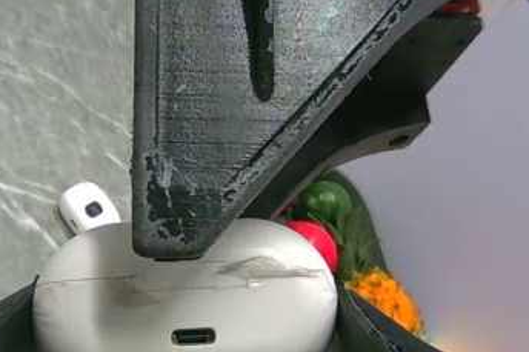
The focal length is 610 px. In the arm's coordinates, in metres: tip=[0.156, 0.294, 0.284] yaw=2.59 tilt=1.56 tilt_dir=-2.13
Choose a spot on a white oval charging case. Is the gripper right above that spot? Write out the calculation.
White oval charging case: pixel (232, 323)
Where the gripper would land: (186, 303)
Error right in the image ≈ -0.005 m (measured parallel to the ground, though from here the point appears right of the landing spot)
Error up in the image ≈ -0.017 m
Image right, in the arm's axes = (cos(yaw), sin(yaw)) = (cos(2.59), sin(2.59)) = (-0.852, 0.524)
Image up, in the arm's axes = (-sin(yaw), cos(yaw)) = (-0.524, -0.852)
Move = error right · image right + error up · image up = -0.005 · (-0.852, 0.524) + (-0.017) · (-0.524, -0.852) = (0.013, 0.012) m
New position = tip + move = (0.156, 0.294) + (0.013, 0.012) = (0.169, 0.306) m
Distance to move = √(0.013² + 0.012²) = 0.018 m
Lined up (within 0.02 m)? 0.018 < 0.02, so yes
